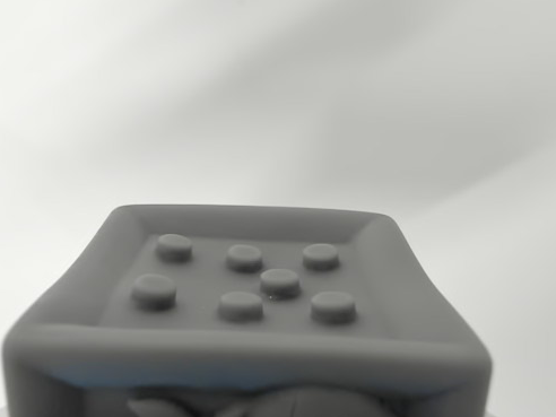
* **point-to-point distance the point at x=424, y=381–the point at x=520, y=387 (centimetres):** 20
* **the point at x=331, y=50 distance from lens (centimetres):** 20
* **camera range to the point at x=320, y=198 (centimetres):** 22
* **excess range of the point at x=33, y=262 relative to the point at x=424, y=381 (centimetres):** 15
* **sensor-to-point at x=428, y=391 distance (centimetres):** 7
